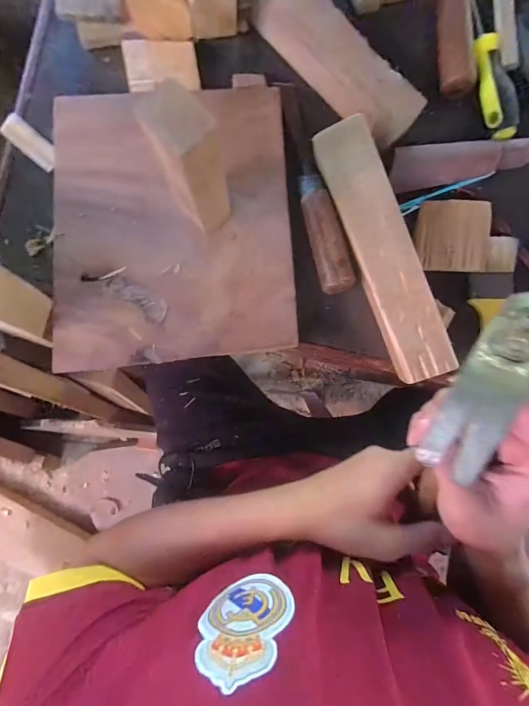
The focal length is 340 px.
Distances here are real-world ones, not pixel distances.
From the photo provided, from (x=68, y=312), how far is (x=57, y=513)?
96.5cm

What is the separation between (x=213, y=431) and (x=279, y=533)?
0.846 ft

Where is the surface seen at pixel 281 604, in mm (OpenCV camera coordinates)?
(10, 155, 212)

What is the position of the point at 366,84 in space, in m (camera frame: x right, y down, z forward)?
(0.096, -0.251, 0.323)

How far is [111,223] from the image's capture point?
331 mm

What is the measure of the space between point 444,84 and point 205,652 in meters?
0.509

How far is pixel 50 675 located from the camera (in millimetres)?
209

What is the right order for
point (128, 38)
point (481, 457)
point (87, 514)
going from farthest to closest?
point (87, 514) > point (128, 38) > point (481, 457)

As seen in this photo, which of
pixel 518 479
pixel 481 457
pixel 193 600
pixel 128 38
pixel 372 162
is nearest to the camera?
pixel 481 457

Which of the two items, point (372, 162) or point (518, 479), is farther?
point (372, 162)

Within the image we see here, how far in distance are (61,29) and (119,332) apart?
0.309 m

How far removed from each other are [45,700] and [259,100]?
1.544 ft

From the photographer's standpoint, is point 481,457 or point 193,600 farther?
point 193,600

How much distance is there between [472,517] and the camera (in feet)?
0.700

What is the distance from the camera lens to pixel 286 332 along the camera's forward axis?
0.331 m

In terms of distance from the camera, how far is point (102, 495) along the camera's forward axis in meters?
0.991

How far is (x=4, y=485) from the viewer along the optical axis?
0.993 m

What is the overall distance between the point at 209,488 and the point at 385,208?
1.315 ft

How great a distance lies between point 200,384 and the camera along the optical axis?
527 mm

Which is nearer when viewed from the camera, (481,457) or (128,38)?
(481,457)

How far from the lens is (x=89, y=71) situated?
35.4cm

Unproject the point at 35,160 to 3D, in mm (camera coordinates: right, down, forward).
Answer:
(-231, -195, 348)

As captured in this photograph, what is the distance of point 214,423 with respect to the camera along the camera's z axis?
0.518 meters
